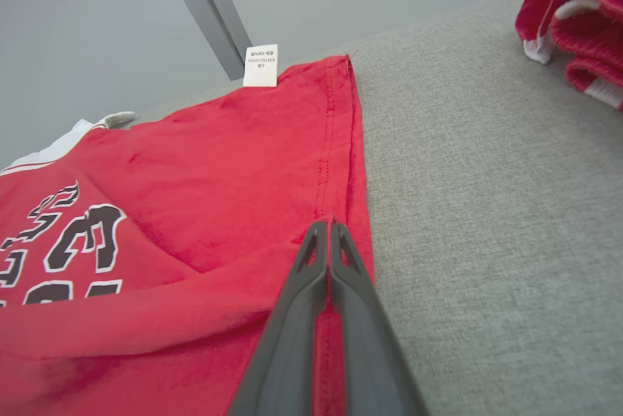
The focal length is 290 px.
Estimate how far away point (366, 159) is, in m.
0.166
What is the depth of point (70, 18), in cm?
48.8
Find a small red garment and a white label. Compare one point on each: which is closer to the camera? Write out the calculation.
Small red garment: at (146, 227), depth: about 17.3 cm
White label: at (261, 56), depth: about 21.7 cm
Depths: 17.3 < 21.7
Answer: small red garment
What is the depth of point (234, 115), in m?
0.219
